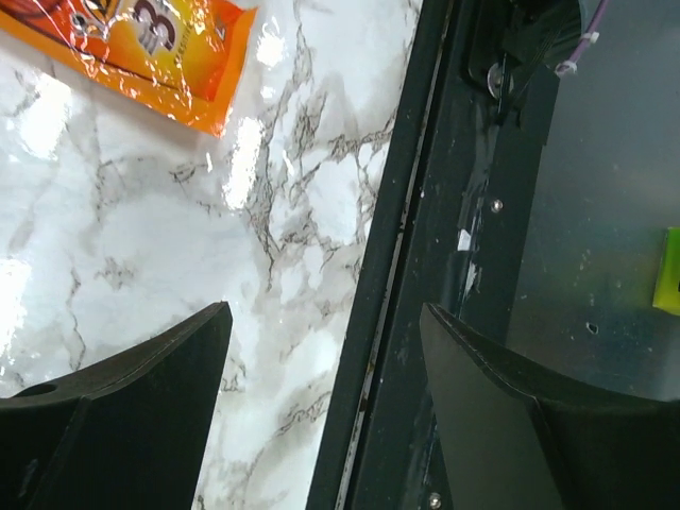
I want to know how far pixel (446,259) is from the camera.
12.6 in
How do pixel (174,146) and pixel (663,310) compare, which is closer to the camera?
pixel (174,146)
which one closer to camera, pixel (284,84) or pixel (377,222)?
pixel (284,84)
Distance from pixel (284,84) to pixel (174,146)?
3.0 in
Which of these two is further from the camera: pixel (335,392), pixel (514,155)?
pixel (514,155)
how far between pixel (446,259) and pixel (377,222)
2.7 in
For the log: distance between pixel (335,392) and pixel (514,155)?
9.6 in
